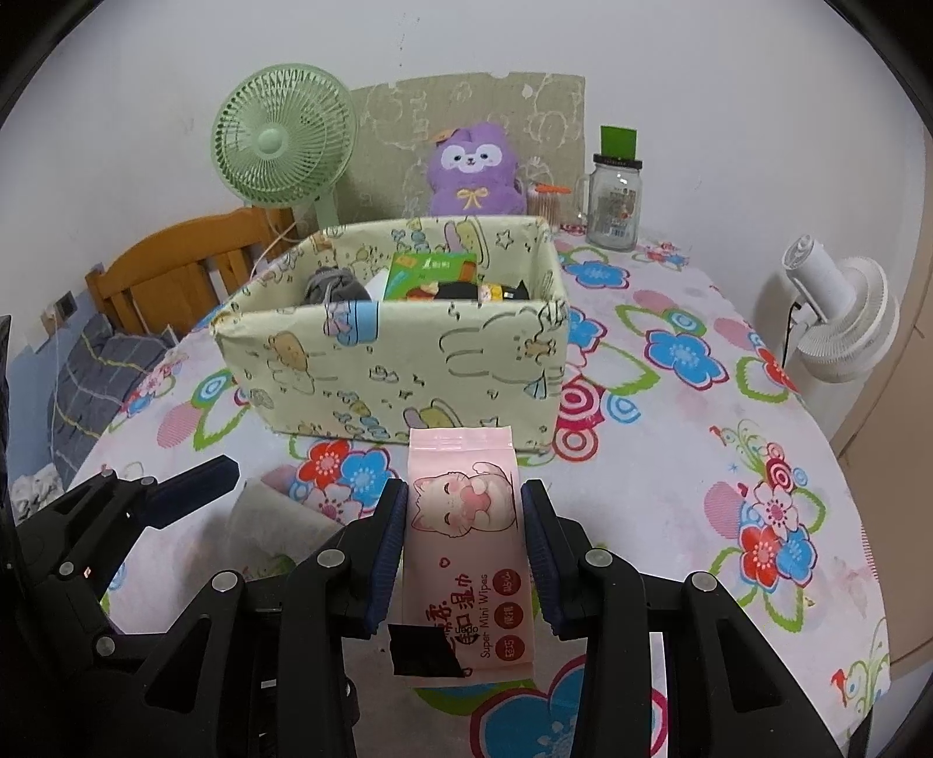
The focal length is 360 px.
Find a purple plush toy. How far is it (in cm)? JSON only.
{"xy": [474, 167], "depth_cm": 44.3}
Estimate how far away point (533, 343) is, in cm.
15.3
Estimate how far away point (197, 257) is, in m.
0.641
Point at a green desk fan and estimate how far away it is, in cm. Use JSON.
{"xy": [283, 135], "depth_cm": 31.7}
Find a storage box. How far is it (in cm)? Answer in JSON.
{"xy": [374, 372], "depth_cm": 17.6}
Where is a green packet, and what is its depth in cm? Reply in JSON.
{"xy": [416, 274], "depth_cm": 19.6}
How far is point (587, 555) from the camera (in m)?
0.078
